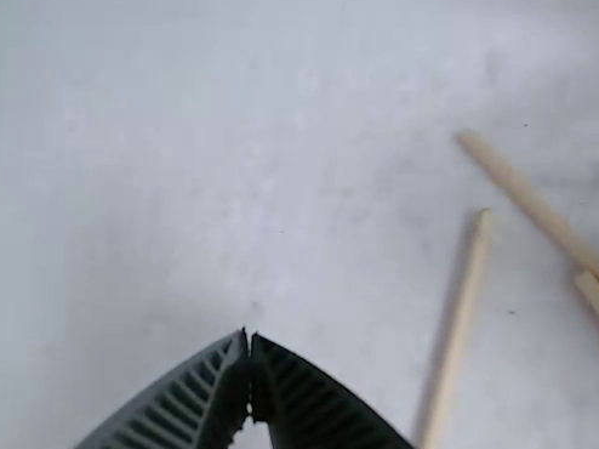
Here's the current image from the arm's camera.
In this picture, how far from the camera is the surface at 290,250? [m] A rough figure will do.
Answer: That's 0.18m.
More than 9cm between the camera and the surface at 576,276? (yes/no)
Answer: yes
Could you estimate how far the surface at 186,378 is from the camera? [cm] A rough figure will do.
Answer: Maybe 11cm.
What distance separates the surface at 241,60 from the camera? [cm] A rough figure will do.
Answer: Its depth is about 21cm.
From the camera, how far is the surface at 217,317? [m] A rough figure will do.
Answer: It's 0.17m away.
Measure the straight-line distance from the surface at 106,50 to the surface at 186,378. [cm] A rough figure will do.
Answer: About 16cm apart.
